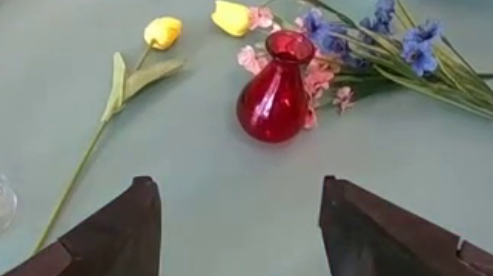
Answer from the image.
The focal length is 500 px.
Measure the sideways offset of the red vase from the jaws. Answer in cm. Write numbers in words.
six centimetres to the right

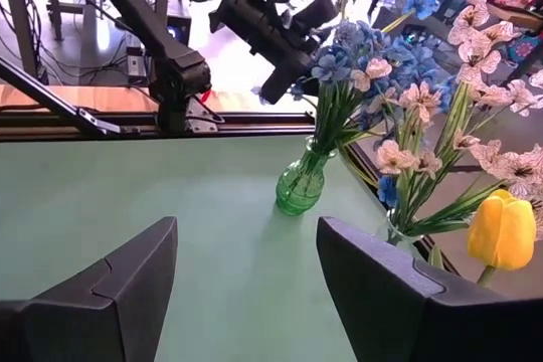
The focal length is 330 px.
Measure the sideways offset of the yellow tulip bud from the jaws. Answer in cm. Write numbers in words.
fourteen centimetres to the right

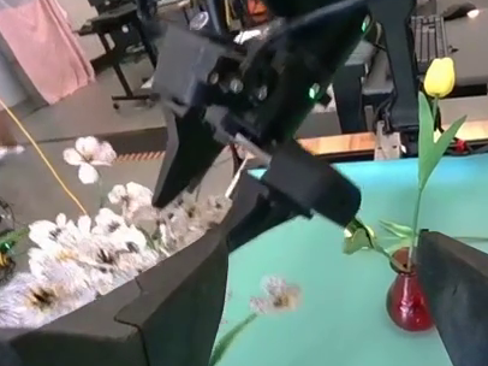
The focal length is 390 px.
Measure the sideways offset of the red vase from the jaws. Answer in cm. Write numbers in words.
thirteen centimetres to the right

